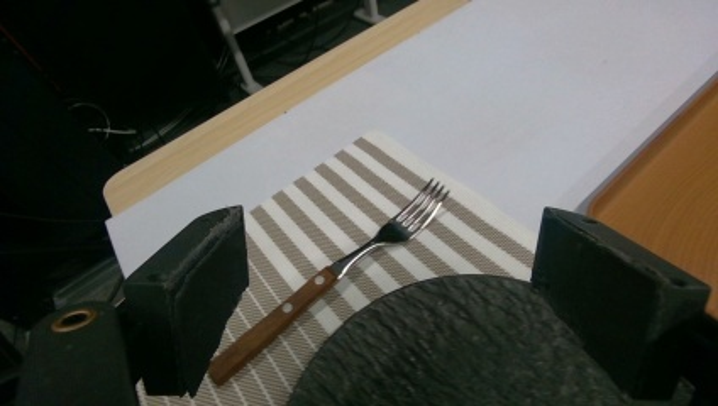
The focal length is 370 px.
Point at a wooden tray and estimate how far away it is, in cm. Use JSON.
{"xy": [656, 203], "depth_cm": 25.3}
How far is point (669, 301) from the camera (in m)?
0.062
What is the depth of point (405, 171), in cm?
31.7
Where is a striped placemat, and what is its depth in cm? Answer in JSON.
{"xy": [325, 215], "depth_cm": 30.1}
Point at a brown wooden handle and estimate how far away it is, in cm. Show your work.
Location: (231, 361)
Opposite edges: (210, 378), (334, 275)
Span in the image = sqrt((334 - 210)^2 + (378 - 275)^2) = 161 px
Real span: about 9.9 cm
Depth = focal length * real span / span in the image = 370 * 9.9 / 161 = 22.8 cm
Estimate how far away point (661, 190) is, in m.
0.260
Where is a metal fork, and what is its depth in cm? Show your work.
Location: (410, 222)
Opposite edges: (212, 380), (445, 189)
Span in the image = sqrt((445 - 212)^2 + (380 - 189)^2) = 301 px
Real span: about 21.2 cm
Depth = focal length * real span / span in the image = 370 * 21.2 / 301 = 26.1 cm
